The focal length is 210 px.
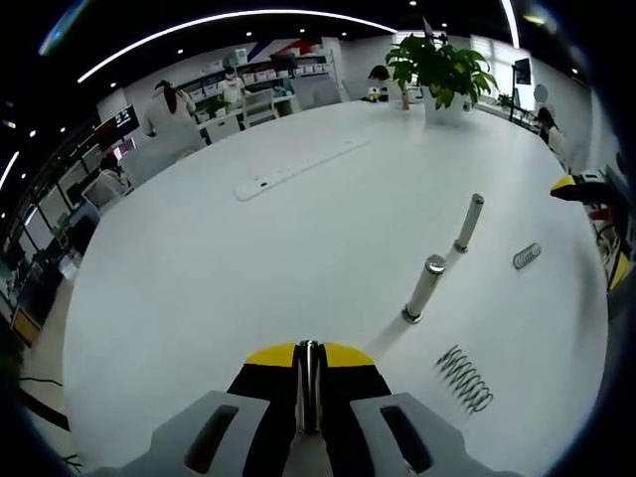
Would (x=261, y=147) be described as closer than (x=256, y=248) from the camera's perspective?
No

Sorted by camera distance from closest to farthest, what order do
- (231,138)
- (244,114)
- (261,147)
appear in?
1. (261,147)
2. (231,138)
3. (244,114)

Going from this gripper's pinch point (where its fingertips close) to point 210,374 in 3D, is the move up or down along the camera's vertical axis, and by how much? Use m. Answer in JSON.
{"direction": "down", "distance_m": 0.037}

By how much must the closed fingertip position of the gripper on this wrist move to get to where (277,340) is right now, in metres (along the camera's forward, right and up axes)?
(0.025, -0.029, -0.008)

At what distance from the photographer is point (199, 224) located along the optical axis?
27.2cm

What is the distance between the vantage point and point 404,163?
30.8cm

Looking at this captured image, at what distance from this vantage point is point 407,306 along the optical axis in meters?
0.133

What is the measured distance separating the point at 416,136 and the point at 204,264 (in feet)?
1.674

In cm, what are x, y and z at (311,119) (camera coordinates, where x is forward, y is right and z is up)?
(67.2, -0.7, 47.0)

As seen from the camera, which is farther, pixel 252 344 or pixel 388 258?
pixel 388 258

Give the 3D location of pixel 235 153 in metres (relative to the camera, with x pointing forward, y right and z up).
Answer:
(0.507, -0.215, 0.257)

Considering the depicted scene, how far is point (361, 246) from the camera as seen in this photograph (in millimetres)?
192

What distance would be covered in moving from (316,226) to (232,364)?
0.157m

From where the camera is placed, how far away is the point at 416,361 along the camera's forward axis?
0.368 ft

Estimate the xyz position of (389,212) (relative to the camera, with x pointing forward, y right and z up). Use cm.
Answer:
(22.2, 8.4, 4.0)

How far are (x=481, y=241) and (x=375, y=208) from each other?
5.06 inches

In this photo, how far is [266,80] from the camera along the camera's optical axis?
3918 mm

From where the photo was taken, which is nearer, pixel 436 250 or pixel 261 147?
pixel 436 250

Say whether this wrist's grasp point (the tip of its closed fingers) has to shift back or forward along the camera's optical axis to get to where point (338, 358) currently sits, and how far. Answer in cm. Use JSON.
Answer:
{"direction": "back", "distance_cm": 2.7}

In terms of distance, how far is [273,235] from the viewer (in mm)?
225

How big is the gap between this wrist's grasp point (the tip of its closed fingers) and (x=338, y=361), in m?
0.031

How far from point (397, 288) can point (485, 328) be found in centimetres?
8.3

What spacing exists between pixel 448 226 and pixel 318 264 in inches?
5.76

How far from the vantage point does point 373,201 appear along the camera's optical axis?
24.2 centimetres

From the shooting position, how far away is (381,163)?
31.6cm

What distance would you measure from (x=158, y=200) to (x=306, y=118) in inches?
23.66

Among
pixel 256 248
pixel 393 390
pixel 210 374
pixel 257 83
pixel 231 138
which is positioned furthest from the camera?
pixel 257 83
